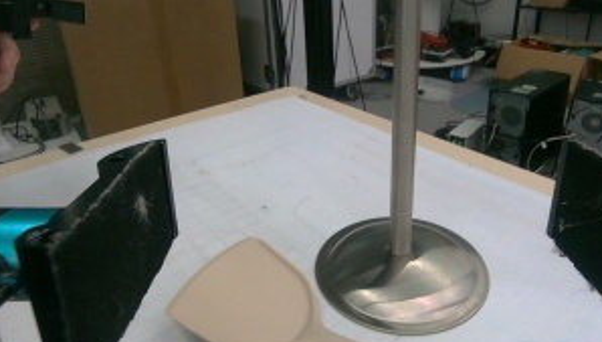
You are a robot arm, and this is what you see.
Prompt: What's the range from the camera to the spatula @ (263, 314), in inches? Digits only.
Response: 13.3

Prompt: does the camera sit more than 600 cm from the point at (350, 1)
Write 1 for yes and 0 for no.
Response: 0

